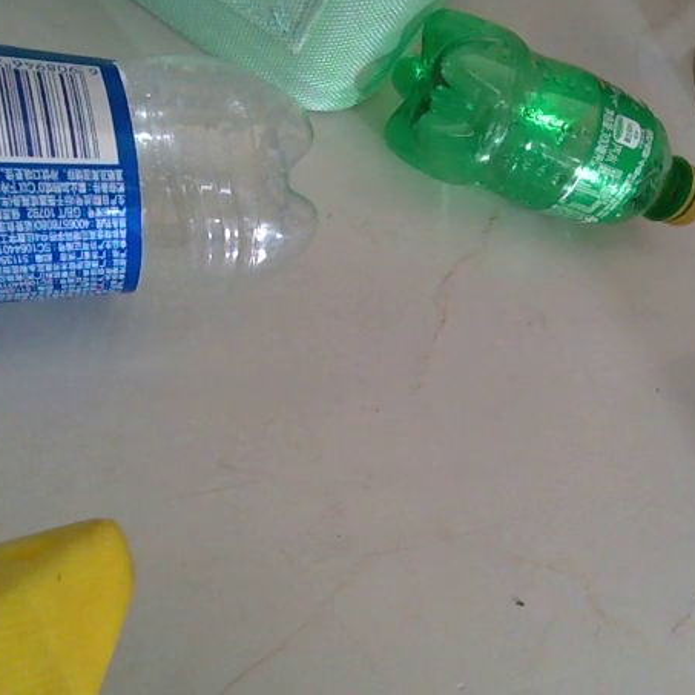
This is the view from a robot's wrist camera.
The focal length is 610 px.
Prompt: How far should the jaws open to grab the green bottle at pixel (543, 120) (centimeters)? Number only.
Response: 6

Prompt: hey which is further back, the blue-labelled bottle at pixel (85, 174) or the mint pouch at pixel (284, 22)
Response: mint pouch

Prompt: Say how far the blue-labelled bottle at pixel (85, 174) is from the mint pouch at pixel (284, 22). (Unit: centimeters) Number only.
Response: 11

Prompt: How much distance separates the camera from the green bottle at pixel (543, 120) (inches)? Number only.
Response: 9

